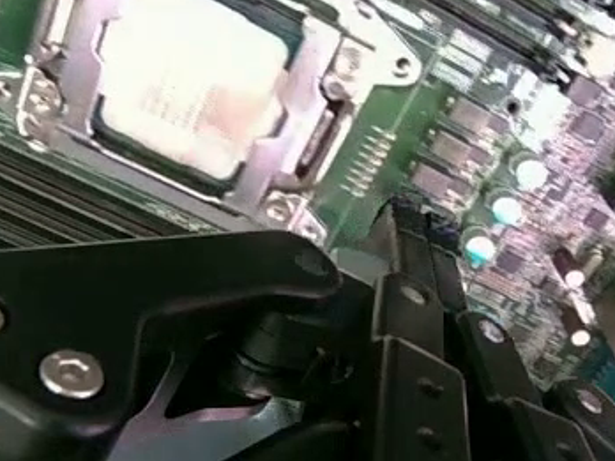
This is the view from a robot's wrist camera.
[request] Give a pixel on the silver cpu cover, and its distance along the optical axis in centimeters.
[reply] (60, 34), 19 centimetres
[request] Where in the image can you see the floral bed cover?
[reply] I can't find the floral bed cover in this picture.
